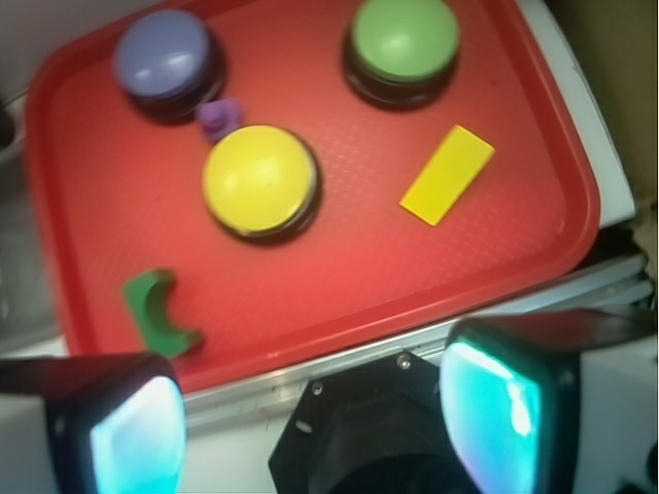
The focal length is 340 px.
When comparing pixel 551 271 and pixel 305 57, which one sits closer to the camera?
pixel 551 271

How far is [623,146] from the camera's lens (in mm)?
245

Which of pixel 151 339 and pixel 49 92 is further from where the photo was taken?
pixel 49 92

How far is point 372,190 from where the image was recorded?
0.25 m

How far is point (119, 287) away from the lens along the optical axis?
26.1cm

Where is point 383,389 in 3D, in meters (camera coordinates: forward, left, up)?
(0.216, -0.045, -0.088)

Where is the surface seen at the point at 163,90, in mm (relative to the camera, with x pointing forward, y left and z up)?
(241, 109, 118)

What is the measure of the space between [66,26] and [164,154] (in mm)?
149

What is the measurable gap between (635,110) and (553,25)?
0.10m

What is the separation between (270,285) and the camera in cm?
25.3

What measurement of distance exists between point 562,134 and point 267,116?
0.722ft

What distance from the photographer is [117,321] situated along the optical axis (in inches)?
10.20

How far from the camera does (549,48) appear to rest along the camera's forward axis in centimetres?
25.6

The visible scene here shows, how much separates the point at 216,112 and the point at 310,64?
0.09 metres

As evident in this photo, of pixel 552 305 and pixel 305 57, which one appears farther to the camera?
pixel 305 57

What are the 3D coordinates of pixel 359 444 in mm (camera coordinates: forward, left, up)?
(174, -25, -101)

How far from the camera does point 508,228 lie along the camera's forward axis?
0.24m

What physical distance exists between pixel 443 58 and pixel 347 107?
74 millimetres

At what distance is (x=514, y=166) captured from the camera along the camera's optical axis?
24.7 cm

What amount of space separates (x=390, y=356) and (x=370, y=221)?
0.10m

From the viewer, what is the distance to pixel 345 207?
253mm
